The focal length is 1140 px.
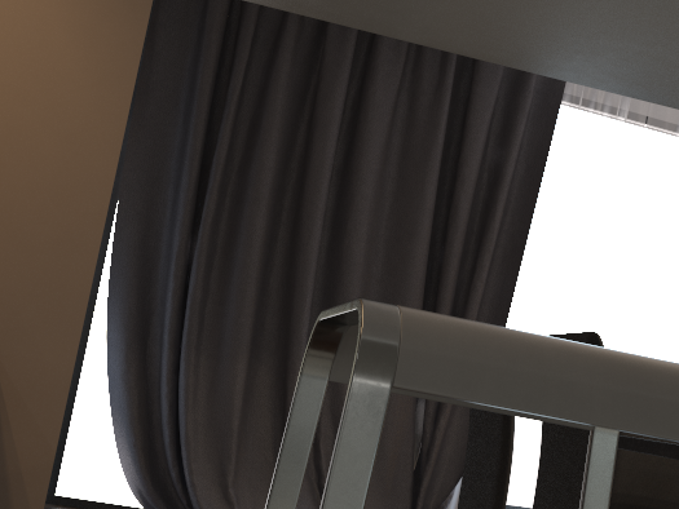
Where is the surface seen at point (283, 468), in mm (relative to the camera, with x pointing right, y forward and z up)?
(-55, 1137, -214)

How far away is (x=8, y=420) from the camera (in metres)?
3.47

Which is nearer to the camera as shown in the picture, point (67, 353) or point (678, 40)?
point (678, 40)

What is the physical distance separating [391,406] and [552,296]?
110cm

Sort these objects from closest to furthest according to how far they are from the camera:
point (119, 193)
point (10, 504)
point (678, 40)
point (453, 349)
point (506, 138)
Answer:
1. point (678, 40)
2. point (453, 349)
3. point (10, 504)
4. point (119, 193)
5. point (506, 138)

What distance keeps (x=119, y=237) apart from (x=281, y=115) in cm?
92

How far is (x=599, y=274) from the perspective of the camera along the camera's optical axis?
587 centimetres

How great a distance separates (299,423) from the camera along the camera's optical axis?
1141 millimetres

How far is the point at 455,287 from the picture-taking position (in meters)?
5.54

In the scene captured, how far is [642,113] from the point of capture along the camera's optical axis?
19.7ft

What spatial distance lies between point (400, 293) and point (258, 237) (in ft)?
2.45

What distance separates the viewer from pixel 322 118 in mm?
5310

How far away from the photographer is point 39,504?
136 inches

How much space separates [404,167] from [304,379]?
4.41 meters

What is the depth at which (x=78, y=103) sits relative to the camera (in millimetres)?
3591

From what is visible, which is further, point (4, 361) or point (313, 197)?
point (313, 197)

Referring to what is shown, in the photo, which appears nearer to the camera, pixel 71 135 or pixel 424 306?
pixel 71 135

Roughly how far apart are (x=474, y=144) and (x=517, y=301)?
33.5 inches

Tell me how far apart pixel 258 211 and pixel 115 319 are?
31.7 inches

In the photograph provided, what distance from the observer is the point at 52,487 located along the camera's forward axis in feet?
17.1

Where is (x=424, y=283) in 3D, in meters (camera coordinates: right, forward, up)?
(0.42, 5.50, -0.14)

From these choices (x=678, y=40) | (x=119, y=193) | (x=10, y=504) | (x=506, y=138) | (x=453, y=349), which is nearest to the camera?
(x=678, y=40)

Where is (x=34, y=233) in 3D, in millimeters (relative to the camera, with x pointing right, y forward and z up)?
(-926, 3534, 63)
